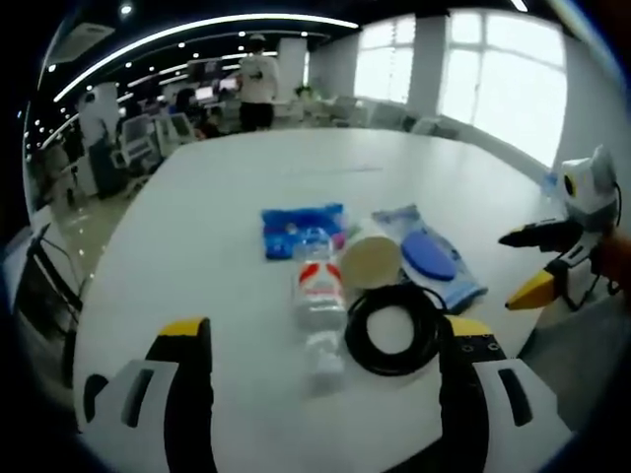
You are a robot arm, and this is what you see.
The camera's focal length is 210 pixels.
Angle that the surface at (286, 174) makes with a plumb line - 90°
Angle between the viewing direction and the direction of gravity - 50°
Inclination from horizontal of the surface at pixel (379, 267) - 74°
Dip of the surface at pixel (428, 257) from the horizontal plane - 2°
